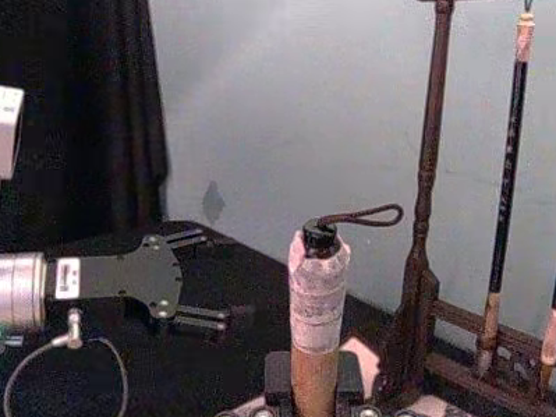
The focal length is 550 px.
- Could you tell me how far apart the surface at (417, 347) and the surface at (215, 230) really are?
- 526 millimeters
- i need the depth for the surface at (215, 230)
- 916 millimeters
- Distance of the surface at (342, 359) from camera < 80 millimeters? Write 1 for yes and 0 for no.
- 0
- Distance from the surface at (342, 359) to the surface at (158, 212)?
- 919 millimeters
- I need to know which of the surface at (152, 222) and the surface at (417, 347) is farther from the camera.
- the surface at (152, 222)
